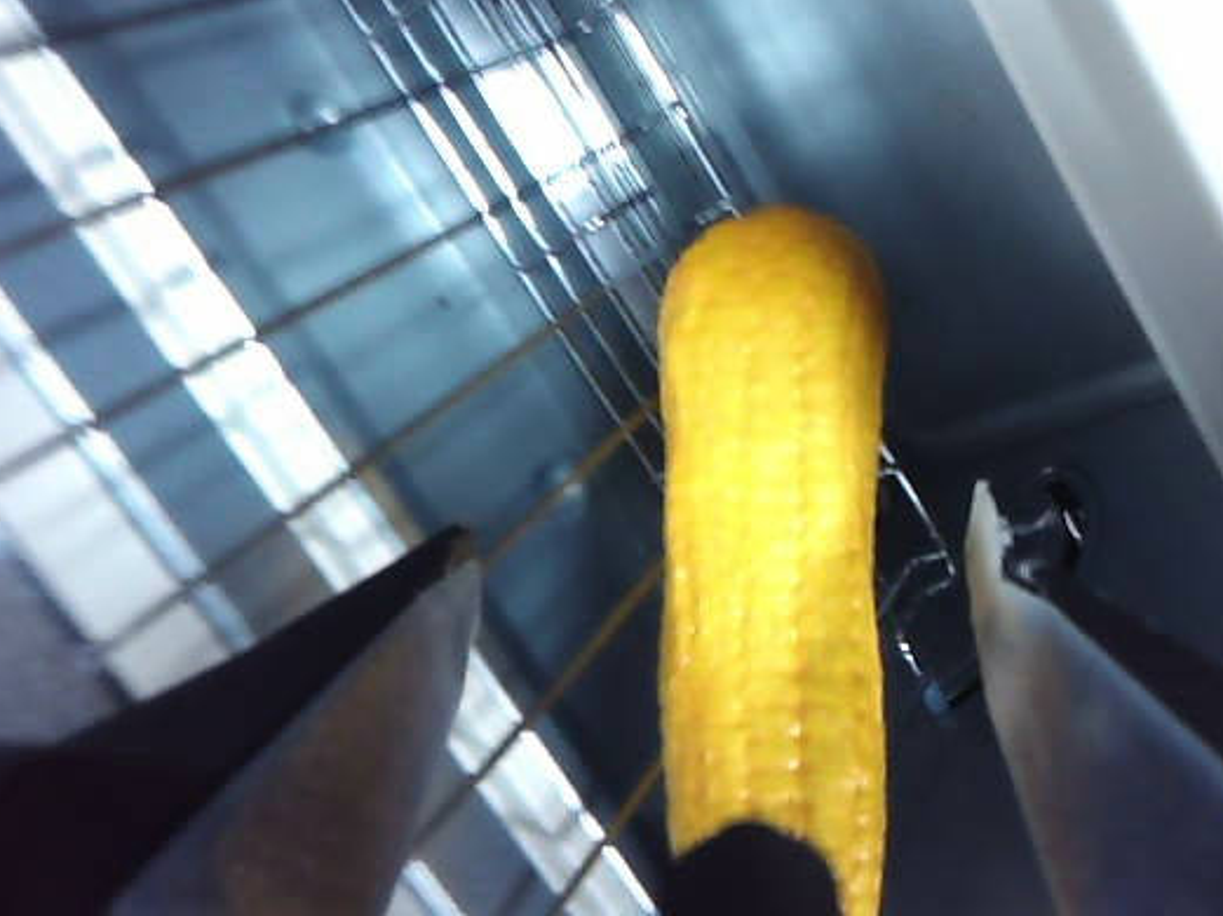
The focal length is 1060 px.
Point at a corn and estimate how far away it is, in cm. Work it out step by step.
Position in the image: (773, 541)
Edge pixels: (665, 561), (874, 561)
Span in the image = 874 - 665 = 209 px
True span ≈ 2.9 cm
Distance = focal length × true span / span in the image = 1060 × 2.9 / 209 = 14.7 cm
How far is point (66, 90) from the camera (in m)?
0.182
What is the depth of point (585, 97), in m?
0.307
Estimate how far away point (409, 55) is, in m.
0.263
